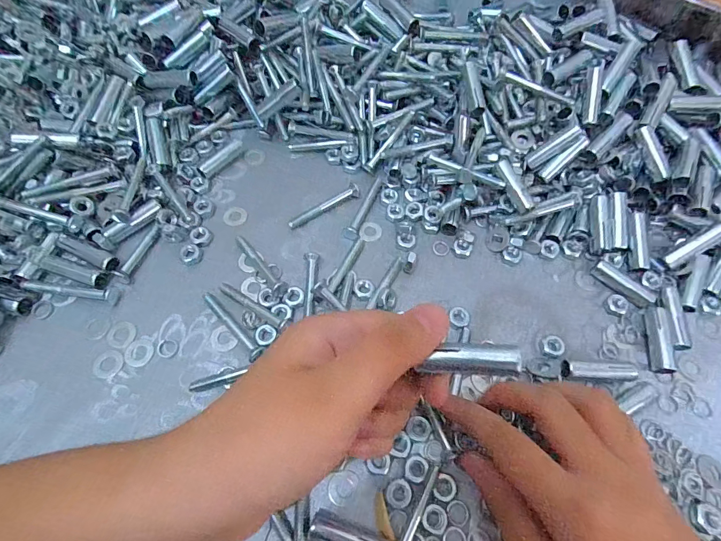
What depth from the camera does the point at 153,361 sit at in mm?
229

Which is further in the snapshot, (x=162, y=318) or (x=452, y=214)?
(x=452, y=214)

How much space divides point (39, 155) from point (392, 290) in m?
0.24

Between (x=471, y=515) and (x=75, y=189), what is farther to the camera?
(x=75, y=189)

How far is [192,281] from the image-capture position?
253 millimetres

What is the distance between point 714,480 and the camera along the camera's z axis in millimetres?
209

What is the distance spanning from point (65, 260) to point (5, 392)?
0.269 feet

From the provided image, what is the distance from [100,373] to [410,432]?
0.580 ft

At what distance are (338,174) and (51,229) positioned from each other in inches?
7.66

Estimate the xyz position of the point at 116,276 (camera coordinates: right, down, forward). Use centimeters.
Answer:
(-15.3, 0.4, 24.9)

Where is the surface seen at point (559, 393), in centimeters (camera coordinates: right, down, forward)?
(9.2, 5.7, 18.4)

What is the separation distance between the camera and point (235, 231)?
27.6cm

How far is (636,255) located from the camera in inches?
10.35

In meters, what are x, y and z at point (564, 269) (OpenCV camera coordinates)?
(0.139, -0.001, 0.270)

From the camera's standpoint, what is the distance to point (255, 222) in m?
0.28

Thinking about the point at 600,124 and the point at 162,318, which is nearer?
the point at 162,318

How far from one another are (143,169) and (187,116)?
2.24 inches

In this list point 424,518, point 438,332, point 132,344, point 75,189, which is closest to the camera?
point 438,332

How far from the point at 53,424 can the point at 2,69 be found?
259 millimetres

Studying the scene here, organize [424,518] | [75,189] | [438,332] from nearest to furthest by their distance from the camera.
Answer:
[438,332]
[424,518]
[75,189]

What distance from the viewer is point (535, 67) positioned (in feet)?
0.98

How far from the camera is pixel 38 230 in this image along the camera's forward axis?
0.826ft

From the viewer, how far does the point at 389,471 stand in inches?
8.09
